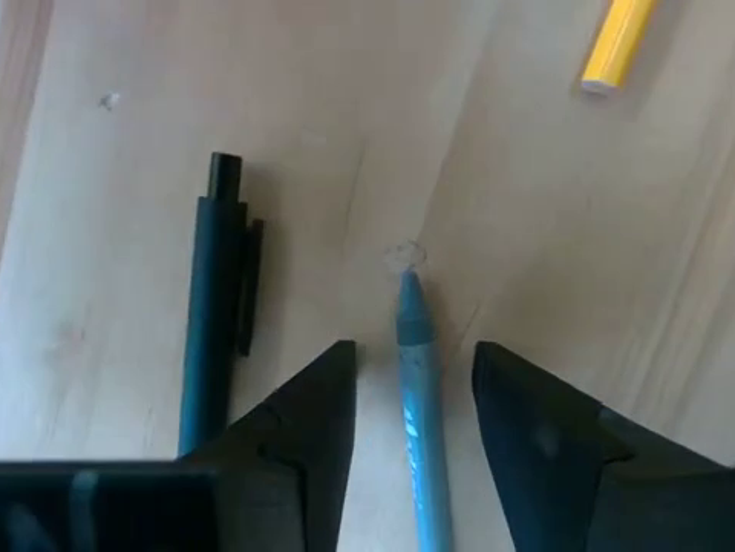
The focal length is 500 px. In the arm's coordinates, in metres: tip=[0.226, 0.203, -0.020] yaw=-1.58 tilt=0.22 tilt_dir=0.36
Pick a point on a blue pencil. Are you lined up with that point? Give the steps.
Blue pencil: at (420, 402)
Spot straight below the gripper: (424, 366)
Offset right in the picture ≈ -0.001 m
Offset up in the picture ≈ -0.005 m
Picture right, in the arm's axes = (cos(yaw), sin(yaw)) = (cos(-1.58), sin(-1.58)) = (-0.009, -1.000)
Picture up, in the arm's axes = (-sin(yaw), cos(yaw)) = (1.000, -0.009)
Move = offset right · picture right + offset up · picture up = -0.001 · (-0.009, -1.000) + (-0.005) · (1.000, -0.009) = (-0.005, 0.001) m
Goal = tip + move = (0.226, 0.203) + (-0.005, 0.001) = (0.221, 0.204) m
Distance to move = √((-0.005)² + 0.001²) = 0.005 m
Lined up (within 0.02 m)? 0.005 < 0.02, so yes
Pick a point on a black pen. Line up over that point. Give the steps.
Black pen: at (212, 313)
Spot straight below the gripper: (424, 366)
Offset right in the picture ≈ -0.042 m
Offset up in the picture ≈ 0.015 m
Picture right, in the arm's axes = (cos(yaw), sin(yaw)) = (cos(-1.58), sin(-1.58)) = (-0.009, -1.000)
Picture up, in the arm's axes = (-sin(yaw), cos(yaw)) = (1.000, -0.009)
Move = offset right · picture right + offset up · picture up = -0.042 · (-0.009, -1.000) + 0.015 · (1.000, -0.009) = (0.015, 0.042) m
Goal = tip + move = (0.226, 0.203) + (0.015, 0.042) = (0.241, 0.245) m
Distance to move = √(0.015² + 0.042²) = 0.045 m
Lined up before moving (within 0.02 m)? 0.045 ≥ 0.02, so no
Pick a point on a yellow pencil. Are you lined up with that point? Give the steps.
Yellow pencil: at (614, 43)
Spot straight below the gripper: (424, 366)
Offset right in the picture ≈ 0.033 m
Offset up in the picture ≈ 0.064 m
Picture right, in the arm's axes = (cos(yaw), sin(yaw)) = (cos(-1.58), sin(-1.58)) = (-0.009, -1.000)
Picture up, in the arm's axes = (-sin(yaw), cos(yaw)) = (1.000, -0.009)
Move = offset right · picture right + offset up · picture up = 0.033 · (-0.009, -1.000) + 0.064 · (1.000, -0.009) = (0.064, -0.034) m
Goal = tip + move = (0.226, 0.203) + (0.064, -0.034) = (0.290, 0.169) m
Distance to move = √(0.064² + (-0.034)²) = 0.072 m
Lined up (within 0.02 m)? 0.072 ≥ 0.02, so no
